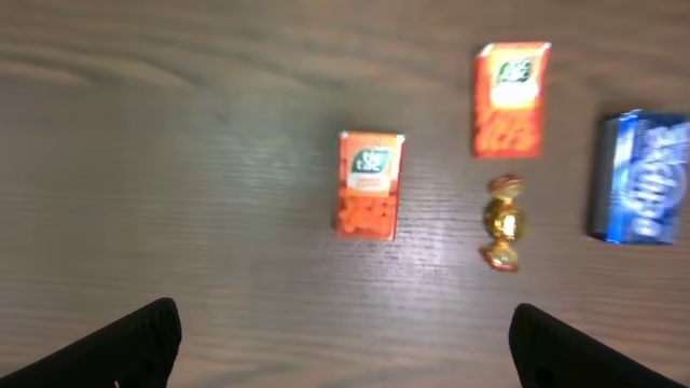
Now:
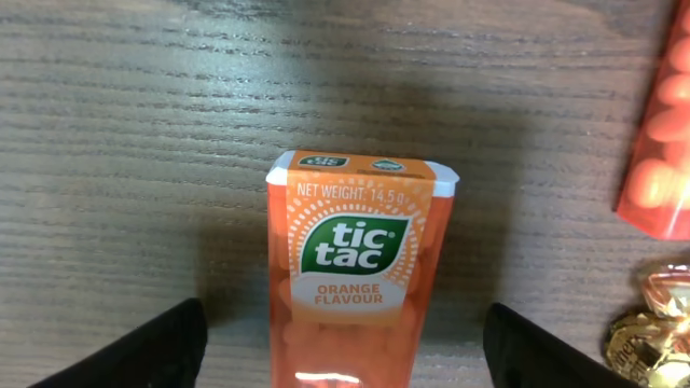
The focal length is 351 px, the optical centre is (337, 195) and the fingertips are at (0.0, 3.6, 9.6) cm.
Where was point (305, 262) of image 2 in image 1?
[352, 168]
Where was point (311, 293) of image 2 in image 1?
[354, 182]
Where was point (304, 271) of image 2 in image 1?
[352, 172]
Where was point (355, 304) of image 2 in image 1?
[370, 187]
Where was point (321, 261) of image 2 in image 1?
[358, 167]
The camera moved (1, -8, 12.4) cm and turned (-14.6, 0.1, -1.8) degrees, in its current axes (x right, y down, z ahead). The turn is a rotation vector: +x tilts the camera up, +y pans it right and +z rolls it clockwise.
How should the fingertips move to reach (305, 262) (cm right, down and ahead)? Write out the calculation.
Same point in image 1: (352, 168)
Lens distortion: small
Corrected for the turn = (352, 168) rotated by (14.6, -0.1, 1.8) degrees = (355, 75)
Parallax in y = 75 - 262 = -187 px
Pixels from centre = 75 - 195 = -120 px
Depth = (focal length · move down - pixels from centre · move ahead) / parallax = (351 · (-8) - (-120) · 12.4) / (-187) = (-2808 - (-1488)) / (-187) = -1320 / (-187) = 7.1 cm
Right of the camera = (x - centre x) · depth / focal length = (305 - 337) · 7.1 / 351 = -0.6 cm
Down from the camera = (y - centre y) · depth / focal length = (262 - 195) · 7.1 / 351 = 1.4 cm
Offset = (right, down, depth) - fingertips = (-0.6, 1.4, 7.1) - (0.0, 3.6, 9.6) = (-0.6, -2.2, -2.5) cm
Between the fingers? no
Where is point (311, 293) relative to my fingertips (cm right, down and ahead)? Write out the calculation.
Same point in image 1: (354, 182)
Lens distortion: small
Corrected for the turn = (354, 182) rotated by (14.6, -0.1, 1.8) degrees = (356, 90)
Parallax in y = 90 - 293 = -203 px
Pixels from centre = 90 - 195 = -105 px
Depth = (focal length · move down - pixels from centre · move ahead) / parallax = (351 · (-8) - (-105) · 12.4) / (-203) = (-2808 - (-1302)) / (-203) = -1506 / (-203) = 7.4 cm
Right of the camera = (x - centre x) · depth / focal length = (311 - 337) · 7.4 / 351 = -0.5 cm
Down from the camera = (y - centre y) · depth / focal length = (293 - 195) · 7.4 / 351 = 2.1 cm
Offset = (right, down, depth) - fingertips = (-0.5, 2.1, 7.4) - (0.0, 3.6, 9.6) = (-0.5, -1.5, -2.2) cm
Between the fingers? no
